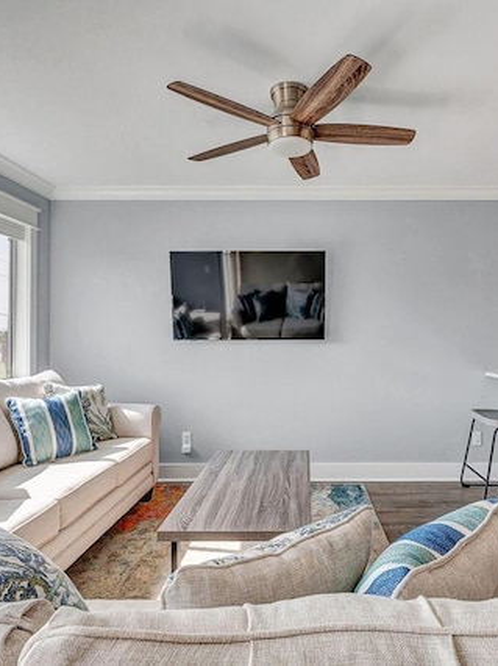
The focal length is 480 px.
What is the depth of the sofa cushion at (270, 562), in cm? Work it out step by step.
Endpoints: (160, 607), (380, 533)
True span ≈ 38.4 cm
Span in the image = √((380 - 160)² + (607 - 533)²) = 232 px
Depth = focal length · true span / span in the image = 480 · 38.4 / 232 = 79.4 cm
